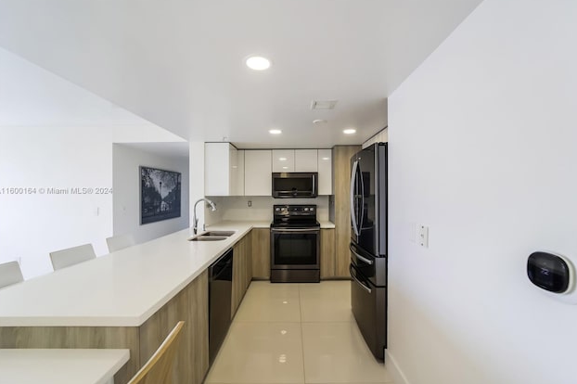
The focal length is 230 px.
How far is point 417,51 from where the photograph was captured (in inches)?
47.3

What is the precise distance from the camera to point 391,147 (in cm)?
174

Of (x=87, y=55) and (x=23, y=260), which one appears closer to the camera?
(x=87, y=55)

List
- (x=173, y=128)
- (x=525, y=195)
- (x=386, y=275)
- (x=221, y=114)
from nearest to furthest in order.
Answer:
(x=525, y=195), (x=386, y=275), (x=221, y=114), (x=173, y=128)

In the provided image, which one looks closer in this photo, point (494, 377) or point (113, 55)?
point (494, 377)

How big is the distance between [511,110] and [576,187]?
0.32m

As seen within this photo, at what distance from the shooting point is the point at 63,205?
3.66m

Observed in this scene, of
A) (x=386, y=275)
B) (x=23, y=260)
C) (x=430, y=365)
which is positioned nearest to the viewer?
(x=430, y=365)

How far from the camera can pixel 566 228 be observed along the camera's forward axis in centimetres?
61

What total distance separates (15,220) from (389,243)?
5.43 metres

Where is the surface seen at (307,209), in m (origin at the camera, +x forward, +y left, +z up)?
(4.04, -0.35, -0.31)

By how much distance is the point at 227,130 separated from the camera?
2815mm

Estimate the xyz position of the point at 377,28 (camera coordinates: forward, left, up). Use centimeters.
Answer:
(103, -41, 75)

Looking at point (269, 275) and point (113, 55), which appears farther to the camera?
point (269, 275)

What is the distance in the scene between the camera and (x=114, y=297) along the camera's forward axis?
1123mm

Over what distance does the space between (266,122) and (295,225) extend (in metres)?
1.78

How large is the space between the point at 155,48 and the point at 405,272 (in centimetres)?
203

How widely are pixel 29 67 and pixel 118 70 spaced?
131 centimetres

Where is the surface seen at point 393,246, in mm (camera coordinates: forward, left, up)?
(1731, -815, -419)

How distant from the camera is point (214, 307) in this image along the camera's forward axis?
1859mm

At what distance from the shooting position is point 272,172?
152 inches

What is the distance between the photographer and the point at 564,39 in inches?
24.3

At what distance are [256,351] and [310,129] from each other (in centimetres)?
238
